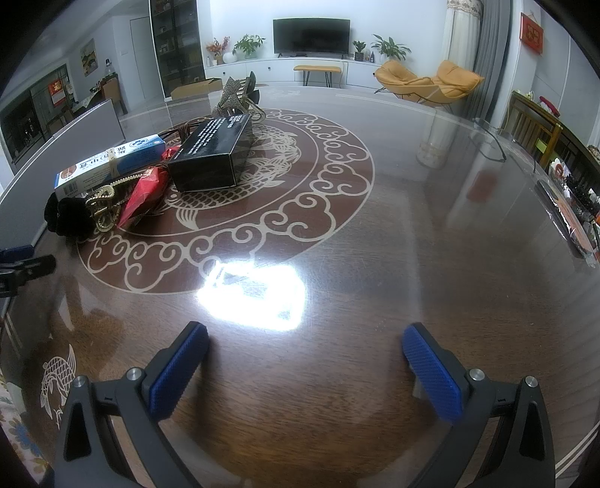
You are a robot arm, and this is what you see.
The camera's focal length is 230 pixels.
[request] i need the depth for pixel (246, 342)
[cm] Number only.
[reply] 12.0
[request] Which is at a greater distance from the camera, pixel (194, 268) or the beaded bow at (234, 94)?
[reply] beaded bow at (234, 94)
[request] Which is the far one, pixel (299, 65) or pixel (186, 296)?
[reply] pixel (299, 65)
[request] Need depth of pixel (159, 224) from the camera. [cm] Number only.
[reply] 17.2
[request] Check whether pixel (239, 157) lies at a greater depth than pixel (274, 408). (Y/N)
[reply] Y
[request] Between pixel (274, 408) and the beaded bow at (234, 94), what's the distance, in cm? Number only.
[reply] 32.6
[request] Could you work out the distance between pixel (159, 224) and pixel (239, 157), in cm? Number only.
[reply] 9.7
